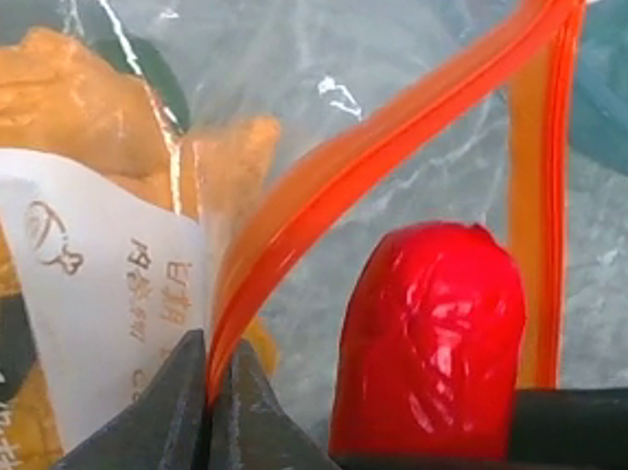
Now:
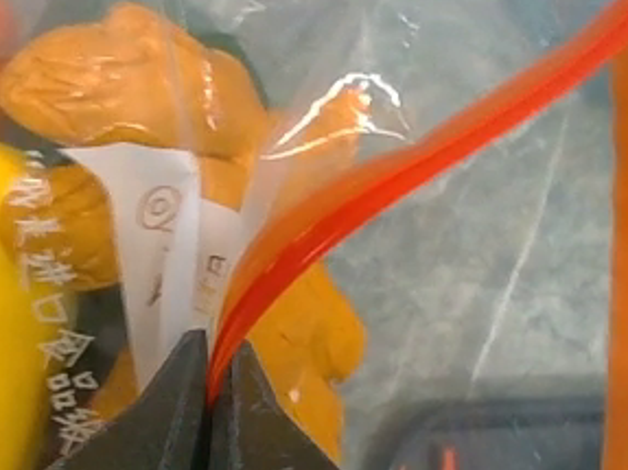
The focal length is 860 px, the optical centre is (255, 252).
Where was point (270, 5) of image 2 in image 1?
[206, 25]
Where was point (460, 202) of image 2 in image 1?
[400, 220]
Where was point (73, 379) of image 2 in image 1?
out of view
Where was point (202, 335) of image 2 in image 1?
moved
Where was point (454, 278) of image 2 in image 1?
hidden
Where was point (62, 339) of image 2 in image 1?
out of view
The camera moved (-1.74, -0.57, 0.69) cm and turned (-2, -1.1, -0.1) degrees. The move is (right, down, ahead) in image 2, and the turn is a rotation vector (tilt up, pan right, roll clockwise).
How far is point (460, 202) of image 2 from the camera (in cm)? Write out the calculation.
Same point in image 1: (400, 220)
Lens distortion: small
Without the rotation = (400, 220) rotated by (2, 1.1, 0.1) degrees = (417, 190)
Parallax in x = 417 - 460 = -43 px
Pixels from centre = 417 - 255 = 162 px
Depth = (focal length * move right - pixels from centre * move ahead) / parallax = (860 * (-1.74) - 162 * 0.69) / (-43) = (-1496.4 - 111.78) / (-43) = -1608.18 / (-43) = 37.4 cm
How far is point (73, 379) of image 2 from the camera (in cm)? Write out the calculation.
Same point in image 1: out of view, so can't triangulate
Estimated depth ≈ 16.4 cm
